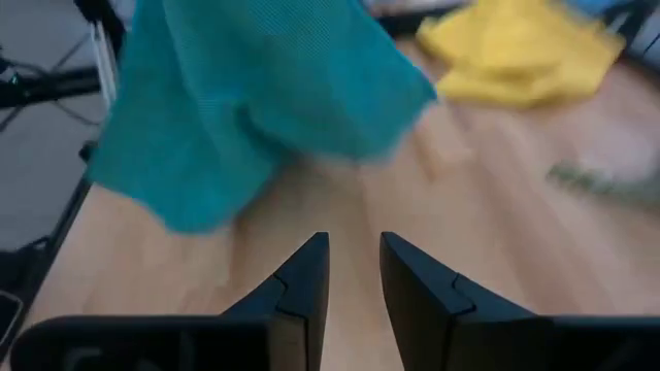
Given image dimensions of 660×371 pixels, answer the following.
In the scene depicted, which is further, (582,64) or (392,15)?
(392,15)

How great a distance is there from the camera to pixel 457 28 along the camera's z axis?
0.520m

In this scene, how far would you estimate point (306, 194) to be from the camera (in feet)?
1.200

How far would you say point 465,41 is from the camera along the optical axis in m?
0.499

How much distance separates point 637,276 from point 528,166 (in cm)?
13.5

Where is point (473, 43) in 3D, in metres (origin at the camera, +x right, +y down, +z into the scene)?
(0.215, -0.211, 0.491)

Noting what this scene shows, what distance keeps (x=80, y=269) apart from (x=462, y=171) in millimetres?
407

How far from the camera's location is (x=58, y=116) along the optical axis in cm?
54.0

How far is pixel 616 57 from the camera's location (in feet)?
1.507

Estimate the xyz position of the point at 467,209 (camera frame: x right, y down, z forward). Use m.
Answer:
(0.137, 0.022, 0.328)

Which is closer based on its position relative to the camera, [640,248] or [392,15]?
[640,248]

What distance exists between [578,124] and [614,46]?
174mm

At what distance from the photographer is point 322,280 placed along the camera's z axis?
0.078m

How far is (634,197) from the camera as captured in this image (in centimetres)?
31.5

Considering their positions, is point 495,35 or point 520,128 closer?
point 520,128

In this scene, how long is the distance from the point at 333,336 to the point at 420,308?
0.688 feet

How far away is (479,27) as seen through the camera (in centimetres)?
50.2

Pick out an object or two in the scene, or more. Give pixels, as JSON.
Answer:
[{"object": "teal towel", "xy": [237, 103]}]
